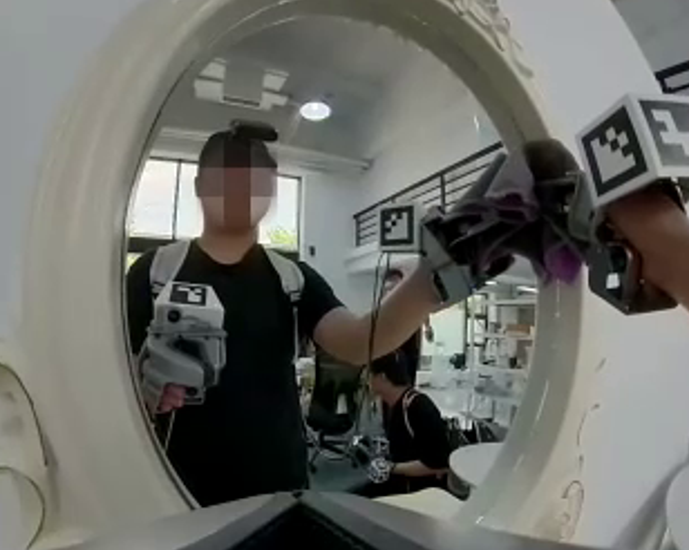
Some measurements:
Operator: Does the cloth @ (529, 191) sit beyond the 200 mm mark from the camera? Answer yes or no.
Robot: Yes
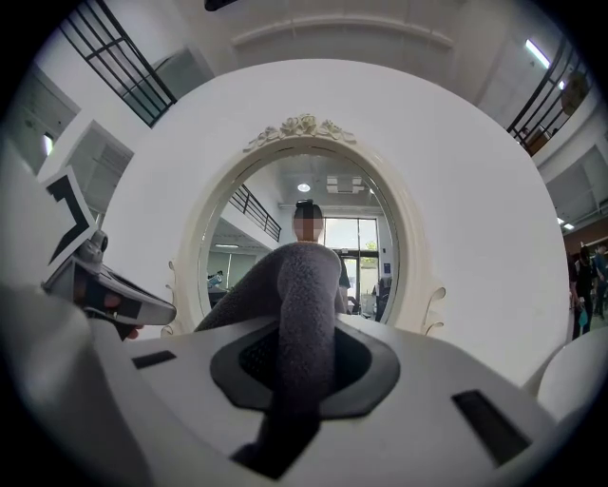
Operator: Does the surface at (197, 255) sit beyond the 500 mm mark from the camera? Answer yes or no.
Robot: No
